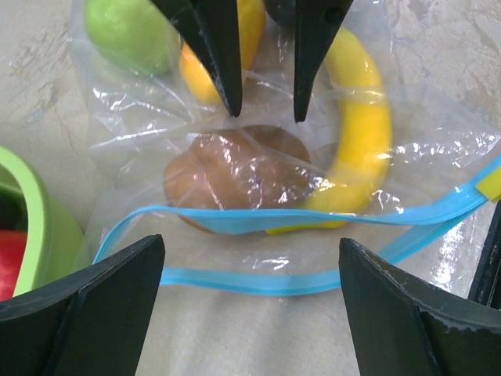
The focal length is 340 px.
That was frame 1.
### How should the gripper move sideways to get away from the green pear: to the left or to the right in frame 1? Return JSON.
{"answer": "right"}

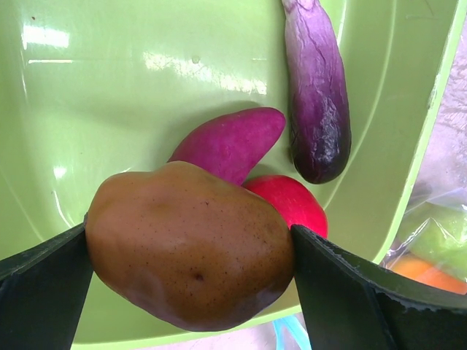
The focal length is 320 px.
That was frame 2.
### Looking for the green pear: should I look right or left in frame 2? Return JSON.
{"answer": "right"}

